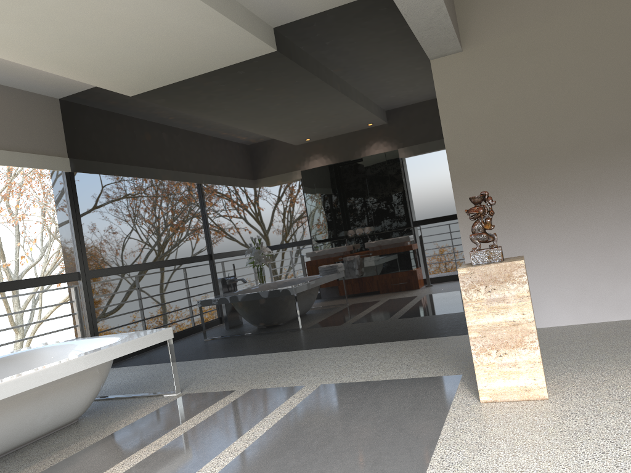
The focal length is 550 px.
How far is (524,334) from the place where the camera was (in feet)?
8.90

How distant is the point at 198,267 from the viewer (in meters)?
5.45

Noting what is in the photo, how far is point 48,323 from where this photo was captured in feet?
23.5

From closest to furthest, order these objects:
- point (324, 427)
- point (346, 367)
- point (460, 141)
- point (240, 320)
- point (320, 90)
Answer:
point (324, 427) < point (346, 367) < point (460, 141) < point (320, 90) < point (240, 320)

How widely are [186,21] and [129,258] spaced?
2.64 m

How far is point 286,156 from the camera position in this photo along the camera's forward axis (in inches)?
200

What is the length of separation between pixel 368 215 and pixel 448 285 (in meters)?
0.91

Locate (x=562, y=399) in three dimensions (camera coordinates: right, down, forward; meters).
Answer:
(1.20, 0.82, 2.66)

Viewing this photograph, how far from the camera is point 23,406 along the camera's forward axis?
3174mm

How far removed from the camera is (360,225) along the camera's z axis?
15.9 ft

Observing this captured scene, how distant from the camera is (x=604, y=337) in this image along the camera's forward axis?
3.70m

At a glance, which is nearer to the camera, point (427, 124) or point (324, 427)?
point (324, 427)

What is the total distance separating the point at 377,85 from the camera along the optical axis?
4746 mm

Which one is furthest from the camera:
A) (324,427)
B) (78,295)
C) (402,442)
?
(78,295)

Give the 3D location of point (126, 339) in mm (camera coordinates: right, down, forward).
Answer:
(-1331, 763, 3838)

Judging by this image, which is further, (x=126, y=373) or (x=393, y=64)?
(x=126, y=373)

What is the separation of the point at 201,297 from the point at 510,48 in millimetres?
3596

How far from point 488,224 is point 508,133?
180cm

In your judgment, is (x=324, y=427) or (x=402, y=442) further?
(x=324, y=427)

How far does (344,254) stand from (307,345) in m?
0.93

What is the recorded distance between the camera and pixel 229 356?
5.36 metres

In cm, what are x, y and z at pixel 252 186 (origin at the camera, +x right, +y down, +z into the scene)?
(-60, -42, 521)

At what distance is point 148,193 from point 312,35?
229 centimetres
